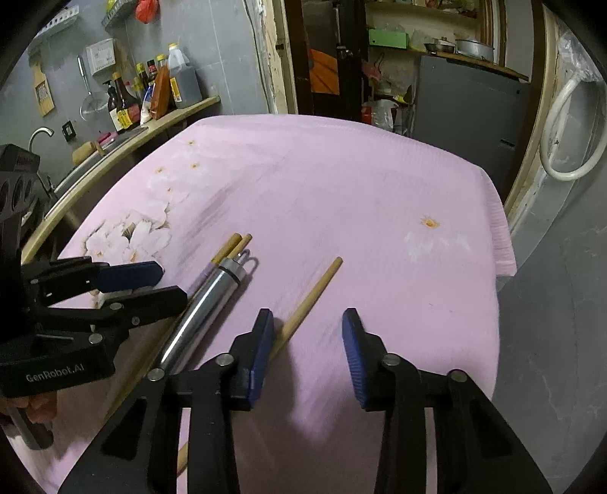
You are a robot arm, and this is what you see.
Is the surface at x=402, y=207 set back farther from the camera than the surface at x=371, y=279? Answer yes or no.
Yes.
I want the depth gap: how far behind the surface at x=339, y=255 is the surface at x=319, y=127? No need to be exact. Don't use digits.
Eleven centimetres.
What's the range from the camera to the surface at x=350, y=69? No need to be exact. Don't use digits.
Ninety-five centimetres.
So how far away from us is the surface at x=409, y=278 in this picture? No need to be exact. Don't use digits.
Thirteen centimetres.
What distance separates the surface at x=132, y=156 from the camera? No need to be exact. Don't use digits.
Fifty-four centimetres.
